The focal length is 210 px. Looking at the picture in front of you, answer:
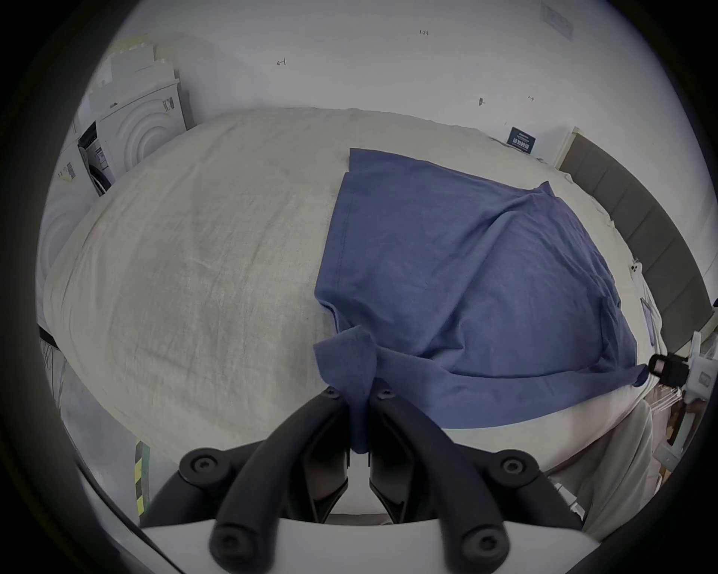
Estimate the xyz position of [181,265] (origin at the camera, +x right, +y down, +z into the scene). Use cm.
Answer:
(-20.8, -2.5, 18.9)

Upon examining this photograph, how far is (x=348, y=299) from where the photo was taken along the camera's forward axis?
183 mm

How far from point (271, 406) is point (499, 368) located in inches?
7.70

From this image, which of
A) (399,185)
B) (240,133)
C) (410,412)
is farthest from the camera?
(240,133)

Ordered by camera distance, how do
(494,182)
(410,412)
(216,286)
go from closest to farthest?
(410,412), (216,286), (494,182)

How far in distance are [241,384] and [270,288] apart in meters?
0.09

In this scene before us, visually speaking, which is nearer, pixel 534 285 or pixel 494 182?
pixel 534 285

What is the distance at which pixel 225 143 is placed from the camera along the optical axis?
401mm

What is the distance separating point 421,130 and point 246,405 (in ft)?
2.55

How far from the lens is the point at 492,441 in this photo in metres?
0.13

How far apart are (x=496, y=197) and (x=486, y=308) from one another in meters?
0.26

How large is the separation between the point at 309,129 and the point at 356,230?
1.431 ft

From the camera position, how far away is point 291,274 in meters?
0.20

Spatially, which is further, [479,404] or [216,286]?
[216,286]

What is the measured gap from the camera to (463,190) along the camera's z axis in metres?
0.31

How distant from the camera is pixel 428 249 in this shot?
22.5 cm

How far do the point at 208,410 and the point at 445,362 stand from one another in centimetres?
19.4

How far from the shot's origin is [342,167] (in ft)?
1.04

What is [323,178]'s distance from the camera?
0.965ft

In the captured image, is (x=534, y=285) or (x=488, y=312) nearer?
(x=488, y=312)

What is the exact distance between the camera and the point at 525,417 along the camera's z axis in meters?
0.14

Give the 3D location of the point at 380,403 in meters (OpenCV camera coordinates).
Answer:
(0.009, 0.049, 0.081)

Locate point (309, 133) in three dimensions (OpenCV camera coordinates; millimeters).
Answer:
(-124, -380, 423)
